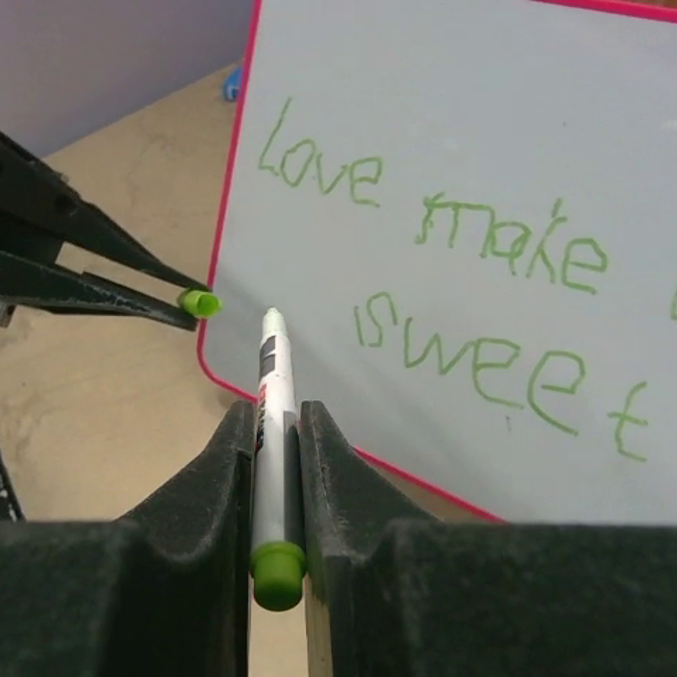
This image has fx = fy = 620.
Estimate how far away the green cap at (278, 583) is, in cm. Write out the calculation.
Real size: about 1.1 cm
Opposite edges: (278, 542), (278, 611)
Size in the image = 611 - 542 = 69 px
Distance = focal length * real size / size in the image = 620 * 1.1 / 69 = 9.9 cm
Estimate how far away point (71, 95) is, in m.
0.725
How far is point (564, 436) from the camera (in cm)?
35.7
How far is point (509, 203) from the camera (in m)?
0.337
